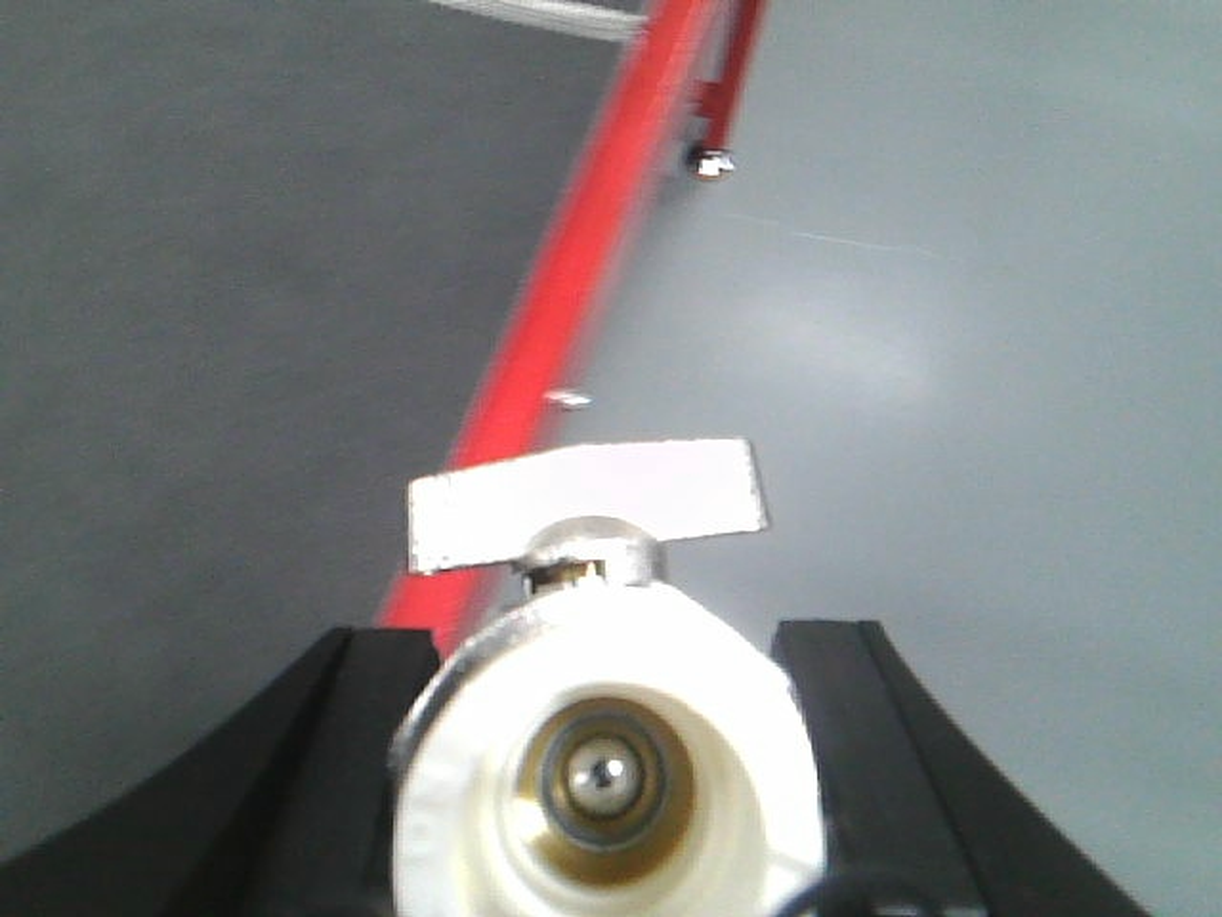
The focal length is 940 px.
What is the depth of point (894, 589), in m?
1.364
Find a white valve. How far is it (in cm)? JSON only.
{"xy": [608, 767], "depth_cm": 10.2}
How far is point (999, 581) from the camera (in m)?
1.367
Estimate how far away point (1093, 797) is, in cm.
127.8
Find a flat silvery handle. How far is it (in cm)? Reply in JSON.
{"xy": [587, 505], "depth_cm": 12.7}
